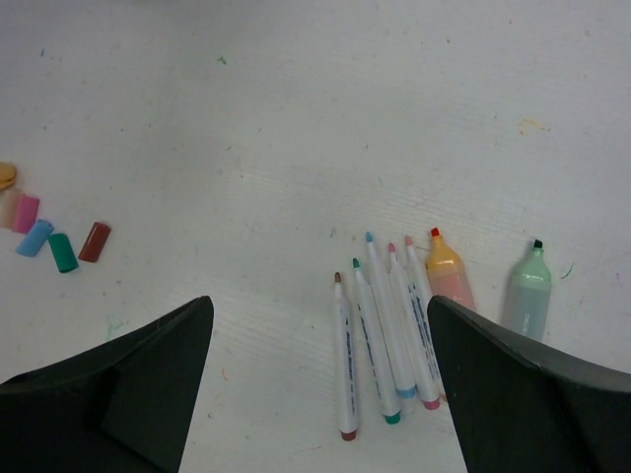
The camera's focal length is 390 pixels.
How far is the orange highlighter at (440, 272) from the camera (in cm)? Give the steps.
Actual size ≈ 2.4 cm
Endpoints: (428, 276), (464, 266)
Size in pixels = √((464 - 428)² + (276 - 266)²) = 37 px
Depth = focal length × actual size / size in pixels = 390 × 2.4 / 37 = 25.3 cm
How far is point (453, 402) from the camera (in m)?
0.122
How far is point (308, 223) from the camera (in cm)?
27.8
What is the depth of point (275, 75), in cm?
28.8
